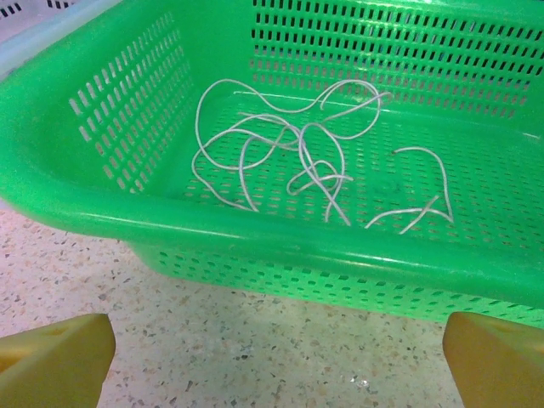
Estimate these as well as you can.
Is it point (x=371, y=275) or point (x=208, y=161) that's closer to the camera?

Point (x=371, y=275)

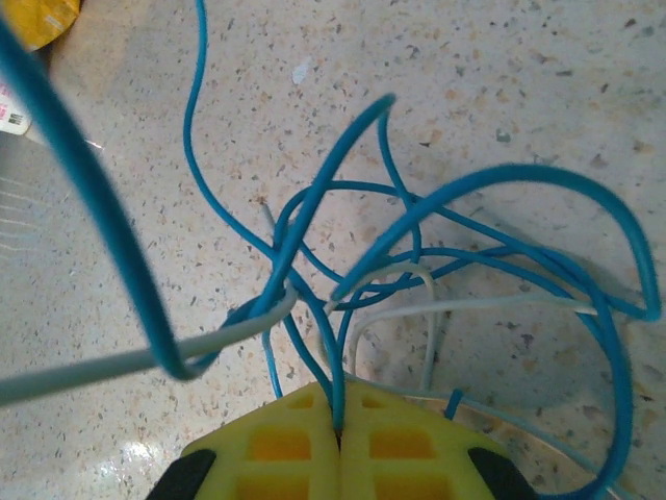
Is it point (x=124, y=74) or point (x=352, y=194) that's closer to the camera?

Point (x=352, y=194)

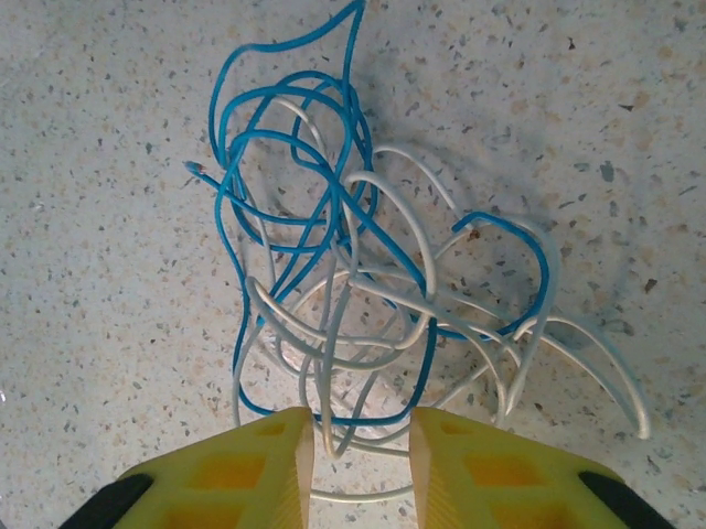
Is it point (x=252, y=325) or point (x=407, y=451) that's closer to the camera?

Point (x=407, y=451)

